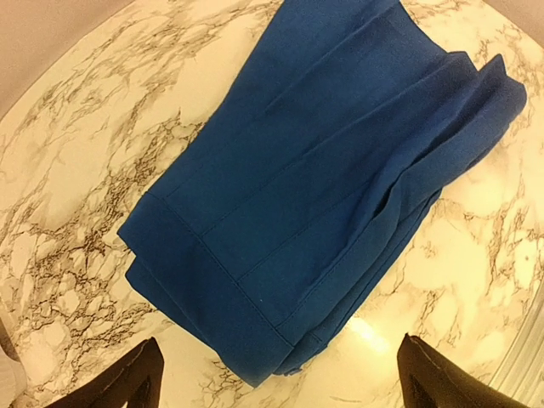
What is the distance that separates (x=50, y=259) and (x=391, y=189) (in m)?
0.33

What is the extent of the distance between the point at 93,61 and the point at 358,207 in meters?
0.40

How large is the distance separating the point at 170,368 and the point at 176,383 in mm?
15

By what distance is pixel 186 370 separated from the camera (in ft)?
0.68

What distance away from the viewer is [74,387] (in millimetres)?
196

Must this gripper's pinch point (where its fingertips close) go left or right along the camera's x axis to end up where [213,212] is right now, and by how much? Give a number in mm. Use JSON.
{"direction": "left", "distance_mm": 49}

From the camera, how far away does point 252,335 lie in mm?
178

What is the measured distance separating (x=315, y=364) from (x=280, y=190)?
0.14 m

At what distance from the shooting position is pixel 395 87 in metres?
0.25

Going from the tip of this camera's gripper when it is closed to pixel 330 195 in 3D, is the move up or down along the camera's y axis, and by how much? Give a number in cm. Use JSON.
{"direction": "up", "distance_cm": 6.5}

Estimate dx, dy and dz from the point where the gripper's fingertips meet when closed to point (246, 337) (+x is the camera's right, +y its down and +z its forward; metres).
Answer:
(-0.022, 0.032, 0.084)

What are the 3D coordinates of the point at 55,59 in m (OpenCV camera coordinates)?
(-0.358, -0.243, 0.323)

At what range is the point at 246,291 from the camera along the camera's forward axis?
0.19 meters

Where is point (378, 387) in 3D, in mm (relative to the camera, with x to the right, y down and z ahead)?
(86, 150, 201)

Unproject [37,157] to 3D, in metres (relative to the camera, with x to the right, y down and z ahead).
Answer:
(-0.301, -0.065, 0.269)

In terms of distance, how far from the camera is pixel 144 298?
0.737 ft

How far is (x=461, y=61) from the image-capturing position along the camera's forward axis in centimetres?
25.4

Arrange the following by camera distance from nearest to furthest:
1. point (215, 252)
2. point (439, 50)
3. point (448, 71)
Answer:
point (215, 252)
point (448, 71)
point (439, 50)

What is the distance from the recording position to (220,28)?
31.8cm

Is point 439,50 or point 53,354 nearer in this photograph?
point 53,354

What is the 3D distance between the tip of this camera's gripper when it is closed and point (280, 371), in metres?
0.12

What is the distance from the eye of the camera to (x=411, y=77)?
25.4 cm

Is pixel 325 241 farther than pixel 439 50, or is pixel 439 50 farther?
pixel 439 50

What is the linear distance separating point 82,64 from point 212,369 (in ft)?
1.40

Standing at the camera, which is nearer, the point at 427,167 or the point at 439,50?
the point at 427,167

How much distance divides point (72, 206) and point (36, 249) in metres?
0.07

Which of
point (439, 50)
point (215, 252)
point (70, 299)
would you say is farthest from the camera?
point (439, 50)
